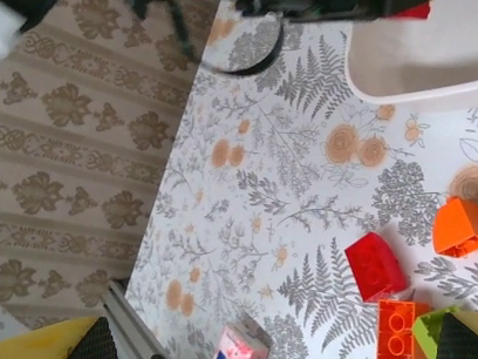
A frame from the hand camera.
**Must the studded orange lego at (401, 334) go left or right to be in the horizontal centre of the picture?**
left

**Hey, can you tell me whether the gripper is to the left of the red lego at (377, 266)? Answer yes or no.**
Yes.

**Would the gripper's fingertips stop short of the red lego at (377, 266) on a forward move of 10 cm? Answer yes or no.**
Yes.

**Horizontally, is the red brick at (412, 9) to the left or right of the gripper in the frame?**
right

